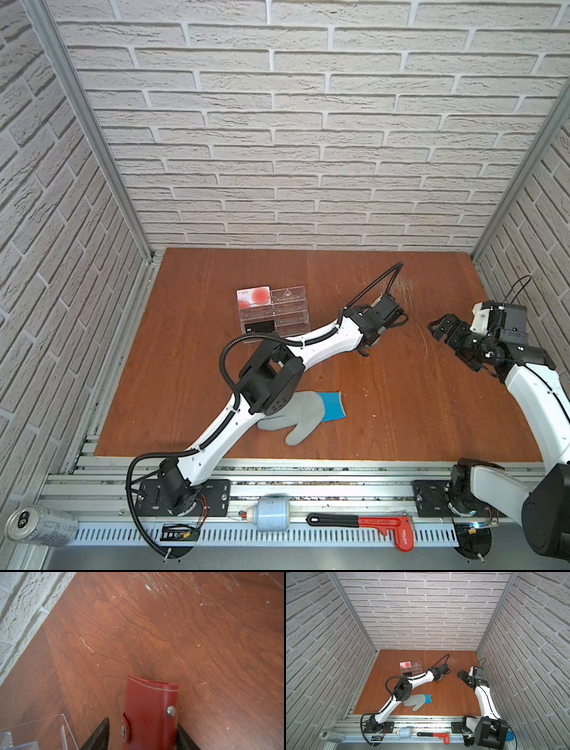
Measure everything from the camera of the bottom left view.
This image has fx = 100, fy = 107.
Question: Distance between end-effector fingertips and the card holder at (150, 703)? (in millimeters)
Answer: 30

